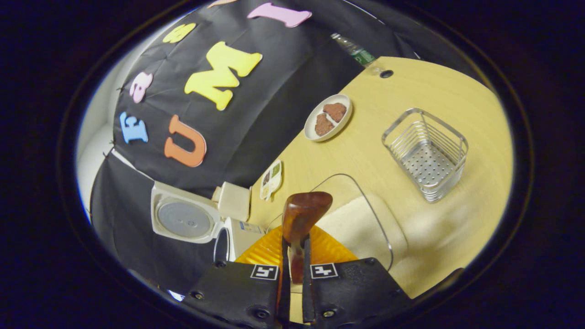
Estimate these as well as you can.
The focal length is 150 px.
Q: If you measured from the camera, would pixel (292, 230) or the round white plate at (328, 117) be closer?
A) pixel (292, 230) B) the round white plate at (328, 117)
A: A
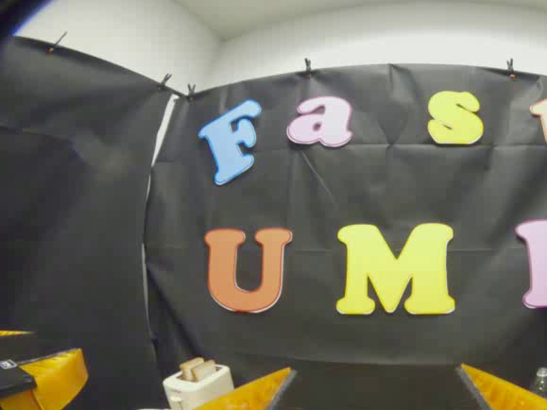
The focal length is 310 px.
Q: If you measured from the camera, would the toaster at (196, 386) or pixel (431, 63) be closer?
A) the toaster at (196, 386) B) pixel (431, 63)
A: A
